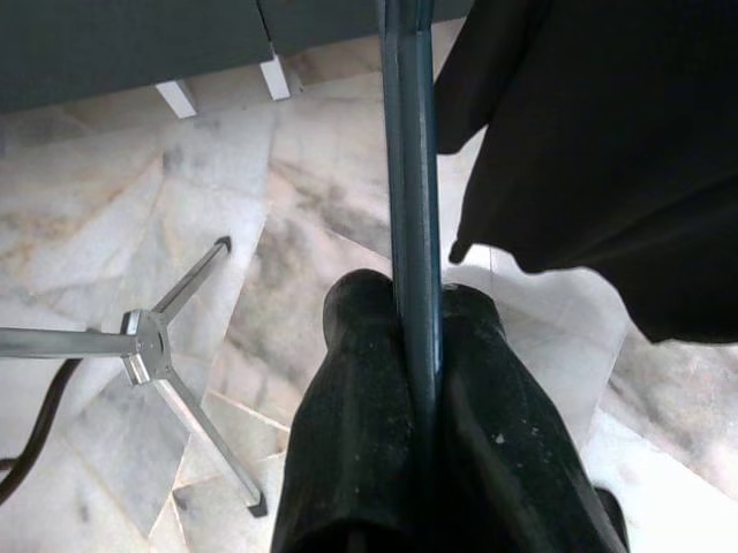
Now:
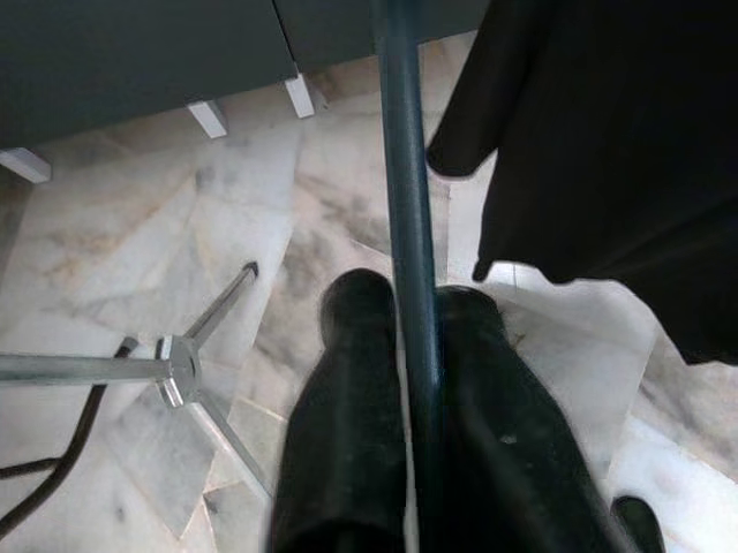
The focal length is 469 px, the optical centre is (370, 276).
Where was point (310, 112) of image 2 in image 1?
[286, 94]
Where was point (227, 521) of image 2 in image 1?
[198, 517]
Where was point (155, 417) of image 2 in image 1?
[120, 412]
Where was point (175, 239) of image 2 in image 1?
[141, 224]
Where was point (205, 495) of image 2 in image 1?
[174, 492]
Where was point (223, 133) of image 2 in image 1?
[192, 113]
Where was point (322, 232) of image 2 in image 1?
[296, 220]
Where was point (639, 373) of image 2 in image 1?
[608, 369]
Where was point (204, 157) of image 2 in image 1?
[172, 138]
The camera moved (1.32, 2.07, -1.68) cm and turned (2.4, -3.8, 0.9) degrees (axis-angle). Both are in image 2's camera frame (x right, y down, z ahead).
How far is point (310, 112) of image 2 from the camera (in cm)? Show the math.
Same point in image 1: (286, 94)
Lens distortion: small
Corrected for the turn = (286, 94) rotated by (-2.4, 3.8, -0.9) degrees = (316, 119)
Disparity in y = 119 - 112 = 7 px, too small to triangulate
Estimated depth ≈ 97.1 cm
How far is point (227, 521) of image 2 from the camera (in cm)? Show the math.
Same point in image 1: (198, 517)
Lens distortion: small
Corrected for the turn = (198, 517) rotated by (-2.4, 3.8, -0.9) degrees = (233, 539)
Disparity in y = 539 - 521 = 18 px
Pixels from centre = 539 - 276 = 263 px
Depth = (focal length × move down - pixels from centre × move ahead) / disparity = (469 × 2.07 - 263 × (-1.68)) / 18 = (970.83 - (-441.84)) / 18 = 1412.67 / 18 = 78.5 cm
